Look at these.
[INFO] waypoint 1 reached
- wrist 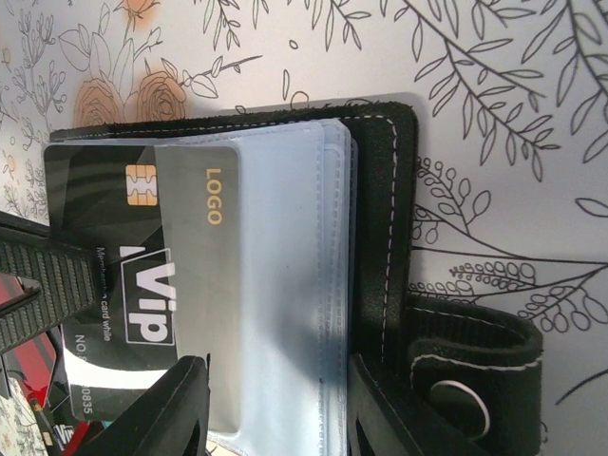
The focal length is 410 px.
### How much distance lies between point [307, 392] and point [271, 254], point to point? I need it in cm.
~3.5 cm

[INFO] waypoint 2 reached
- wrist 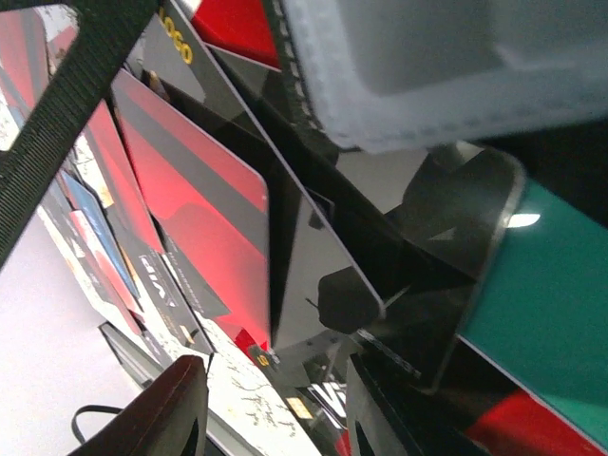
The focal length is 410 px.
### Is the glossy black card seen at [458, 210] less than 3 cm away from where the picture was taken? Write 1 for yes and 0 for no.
0

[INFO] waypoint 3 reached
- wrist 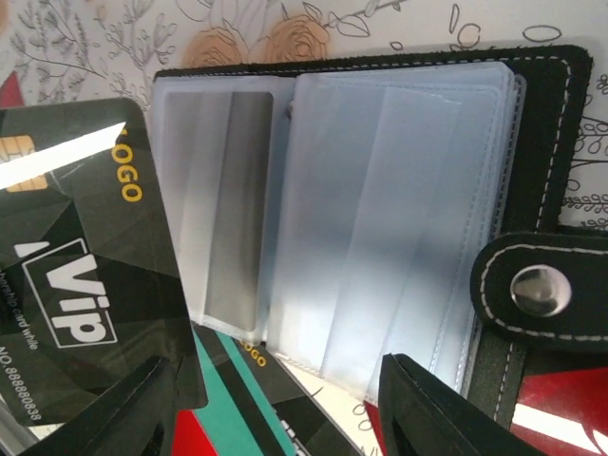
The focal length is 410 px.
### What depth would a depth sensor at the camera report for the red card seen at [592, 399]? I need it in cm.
~10.3 cm

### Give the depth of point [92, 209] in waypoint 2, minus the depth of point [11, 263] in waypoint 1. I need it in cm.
13.3 cm

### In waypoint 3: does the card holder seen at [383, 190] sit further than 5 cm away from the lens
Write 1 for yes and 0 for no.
1

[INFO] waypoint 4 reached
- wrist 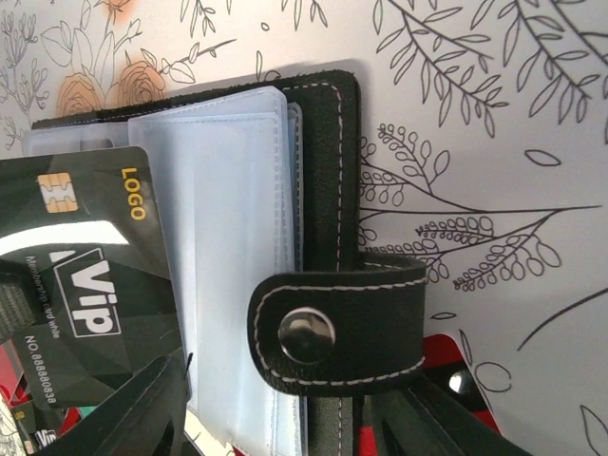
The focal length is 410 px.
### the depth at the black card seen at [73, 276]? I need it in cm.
~11.8 cm

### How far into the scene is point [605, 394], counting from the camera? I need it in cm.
~7.6 cm

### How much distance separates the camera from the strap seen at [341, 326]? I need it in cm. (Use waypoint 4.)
~7.4 cm

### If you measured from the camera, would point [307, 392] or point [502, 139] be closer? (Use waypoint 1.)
Point [502, 139]

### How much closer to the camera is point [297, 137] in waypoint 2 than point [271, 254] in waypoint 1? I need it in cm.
2.5 cm

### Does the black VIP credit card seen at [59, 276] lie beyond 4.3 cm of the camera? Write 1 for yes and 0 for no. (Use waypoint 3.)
1

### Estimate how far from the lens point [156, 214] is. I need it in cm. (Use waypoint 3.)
~9.0 cm

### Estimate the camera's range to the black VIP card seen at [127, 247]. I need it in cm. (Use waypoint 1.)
~11.2 cm

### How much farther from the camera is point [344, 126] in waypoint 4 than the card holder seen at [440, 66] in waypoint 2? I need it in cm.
5.4 cm

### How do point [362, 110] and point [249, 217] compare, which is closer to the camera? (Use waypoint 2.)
Point [362, 110]

